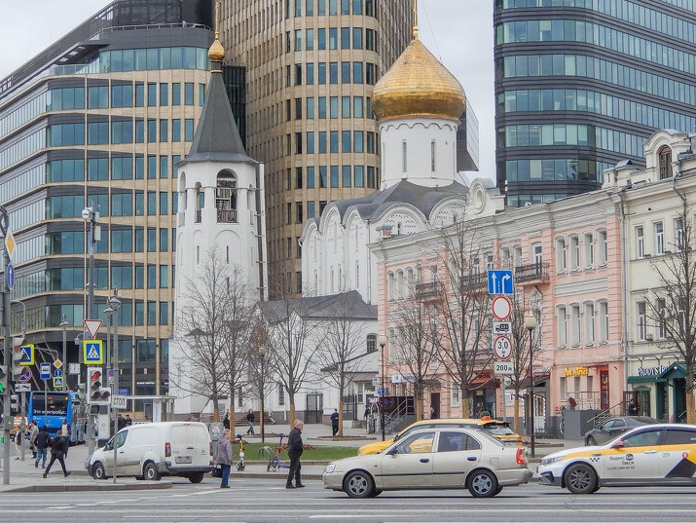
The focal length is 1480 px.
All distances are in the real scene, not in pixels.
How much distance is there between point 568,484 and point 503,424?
14.6 meters

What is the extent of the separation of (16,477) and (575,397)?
3182cm

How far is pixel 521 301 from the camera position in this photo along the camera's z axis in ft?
234

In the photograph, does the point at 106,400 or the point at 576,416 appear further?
the point at 576,416

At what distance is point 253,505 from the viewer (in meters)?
27.6

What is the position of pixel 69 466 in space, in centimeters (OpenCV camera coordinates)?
(-956, 703, 5144)

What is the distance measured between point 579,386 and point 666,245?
31.5 feet

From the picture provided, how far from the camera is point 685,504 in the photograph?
2424cm

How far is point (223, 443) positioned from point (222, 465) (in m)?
0.61

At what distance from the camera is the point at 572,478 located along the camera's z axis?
92.9 ft

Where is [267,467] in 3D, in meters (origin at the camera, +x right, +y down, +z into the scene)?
(-2.44, 6.25, 45.08)

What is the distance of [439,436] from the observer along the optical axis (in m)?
28.7

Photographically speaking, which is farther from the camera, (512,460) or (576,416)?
(576,416)

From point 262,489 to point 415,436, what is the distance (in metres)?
7.40

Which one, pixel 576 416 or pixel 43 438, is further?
pixel 576 416

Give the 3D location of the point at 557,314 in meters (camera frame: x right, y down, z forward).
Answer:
(9.91, 2.49, 69.88)

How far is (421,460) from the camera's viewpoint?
28653 mm

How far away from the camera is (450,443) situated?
93.6ft

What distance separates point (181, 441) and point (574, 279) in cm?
3188

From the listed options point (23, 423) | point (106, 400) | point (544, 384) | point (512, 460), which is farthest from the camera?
point (544, 384)

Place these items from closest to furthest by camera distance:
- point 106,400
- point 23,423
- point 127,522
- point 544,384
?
1. point 127,522
2. point 106,400
3. point 23,423
4. point 544,384

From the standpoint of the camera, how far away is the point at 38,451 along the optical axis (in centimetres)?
5307

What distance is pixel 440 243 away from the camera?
7862 centimetres
